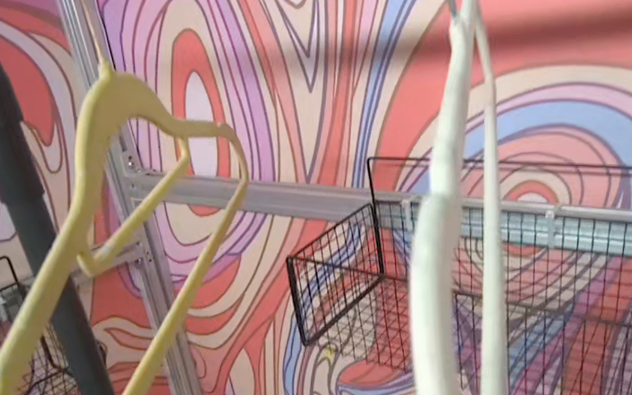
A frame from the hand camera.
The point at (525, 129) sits 21 in from the camera.
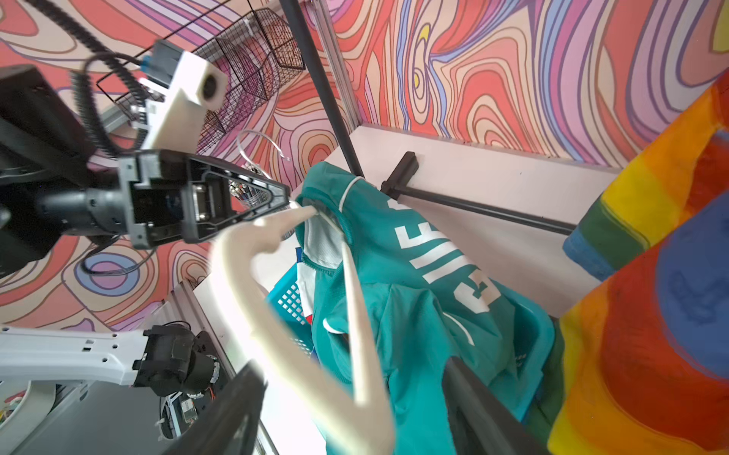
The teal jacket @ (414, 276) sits 12 in from the camera.
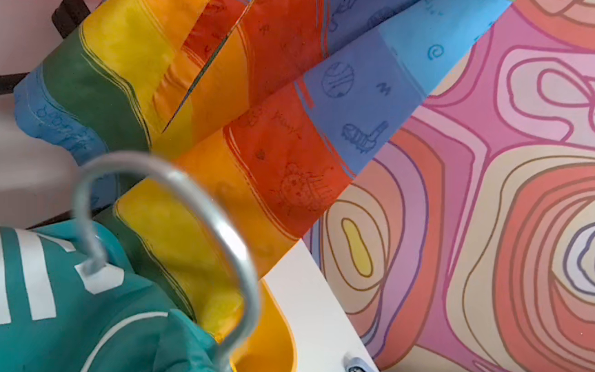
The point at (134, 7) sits 12 in from the camera.
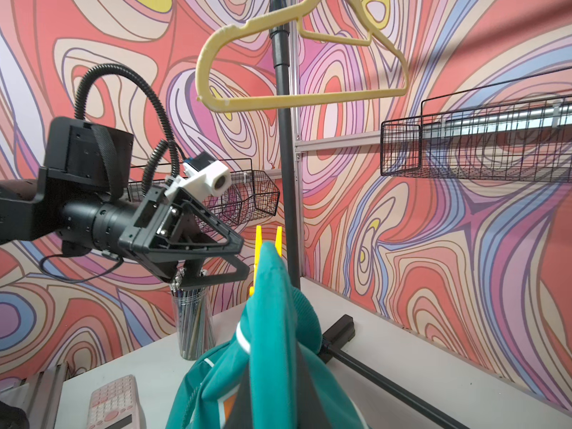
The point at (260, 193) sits 30 in from the camera.
